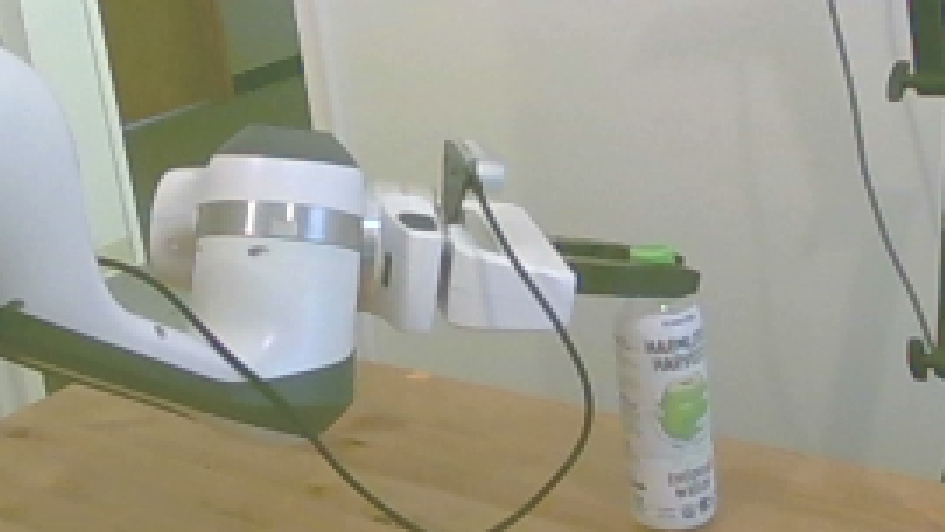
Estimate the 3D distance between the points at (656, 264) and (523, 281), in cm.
12.5
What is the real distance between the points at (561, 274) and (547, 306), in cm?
2.0
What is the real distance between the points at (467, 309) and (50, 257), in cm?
26.7
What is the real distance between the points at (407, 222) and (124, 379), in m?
0.215
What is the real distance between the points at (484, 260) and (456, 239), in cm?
2.6
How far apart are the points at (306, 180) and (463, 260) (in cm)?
11.2
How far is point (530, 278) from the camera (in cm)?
80.9
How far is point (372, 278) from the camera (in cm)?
85.9
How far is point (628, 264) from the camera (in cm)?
88.7
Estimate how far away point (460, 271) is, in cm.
81.5
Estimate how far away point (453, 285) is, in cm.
81.9
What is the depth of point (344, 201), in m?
0.777
